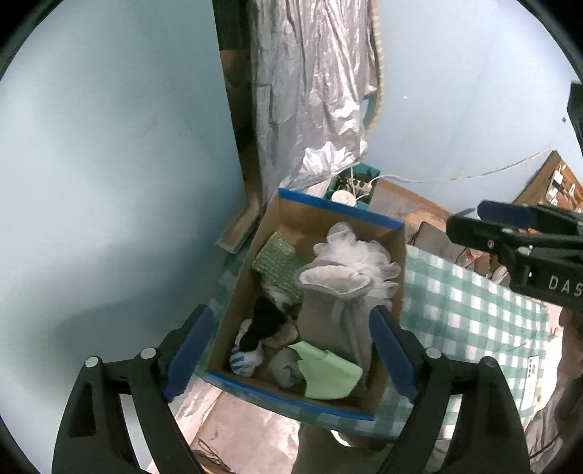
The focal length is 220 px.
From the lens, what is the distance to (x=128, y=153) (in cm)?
16.0

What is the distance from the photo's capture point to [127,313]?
231 millimetres

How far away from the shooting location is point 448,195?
118.1cm

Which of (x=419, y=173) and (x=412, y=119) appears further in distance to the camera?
(x=419, y=173)

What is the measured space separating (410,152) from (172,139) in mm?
1318

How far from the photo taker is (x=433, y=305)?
0.375 m

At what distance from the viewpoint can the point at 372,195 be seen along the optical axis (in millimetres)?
1398

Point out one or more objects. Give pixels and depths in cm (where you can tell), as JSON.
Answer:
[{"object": "blue-striped sock", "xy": [245, 358], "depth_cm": 29.1}, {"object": "green-checked cloth", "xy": [470, 314], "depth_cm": 35.9}, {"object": "black sock", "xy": [264, 323], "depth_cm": 31.7}, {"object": "pale green cloth", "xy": [328, 374], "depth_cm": 25.3}, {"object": "green knitted cloth", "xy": [275, 263], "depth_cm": 35.2}, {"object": "cardboard box", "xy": [269, 232]}]

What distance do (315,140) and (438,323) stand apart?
493mm

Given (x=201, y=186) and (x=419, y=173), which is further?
(x=419, y=173)

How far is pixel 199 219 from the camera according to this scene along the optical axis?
319 mm

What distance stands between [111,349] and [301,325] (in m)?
0.272

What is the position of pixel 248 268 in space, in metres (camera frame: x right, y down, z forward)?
(-0.061, 0.035, 0.322)

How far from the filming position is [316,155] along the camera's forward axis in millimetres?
528

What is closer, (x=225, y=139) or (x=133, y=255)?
(x=133, y=255)

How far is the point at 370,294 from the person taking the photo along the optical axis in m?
0.270

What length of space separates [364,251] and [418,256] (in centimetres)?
21.7

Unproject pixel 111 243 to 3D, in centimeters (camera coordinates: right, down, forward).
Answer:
(-18.9, -0.2, 18.0)
